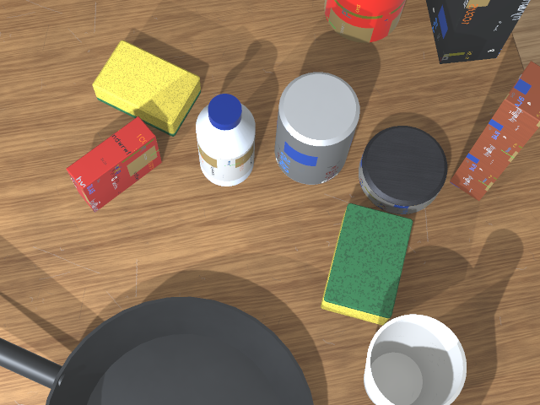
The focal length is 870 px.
the can at <402, 170> depth estimate	850 mm
line length the box at <502, 136> to the surface at <359, 261>	175 mm
depth of the box at <502, 136>	748 mm
the sponge at <367, 264> depth	813 mm
the sponge at <367, 264>–the can at <402, 170> distance	105 mm
